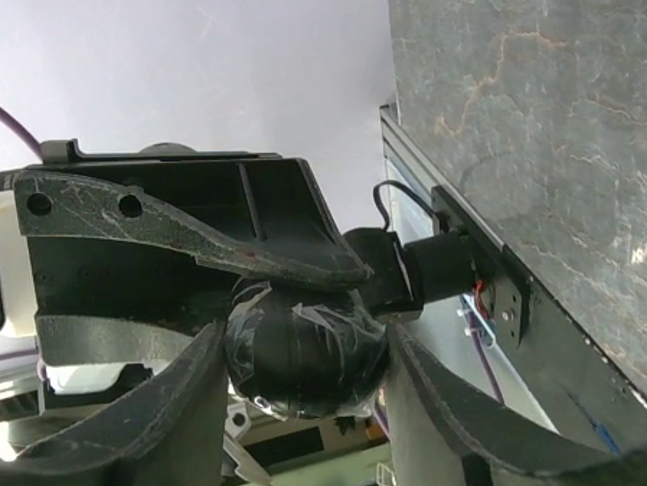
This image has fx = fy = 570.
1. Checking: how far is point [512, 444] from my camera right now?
Around 0.071 m
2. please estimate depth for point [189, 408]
Around 0.090 m
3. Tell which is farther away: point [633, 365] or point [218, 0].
Point [218, 0]
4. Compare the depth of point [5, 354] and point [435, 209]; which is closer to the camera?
Point [435, 209]
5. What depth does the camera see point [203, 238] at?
Around 0.168 m
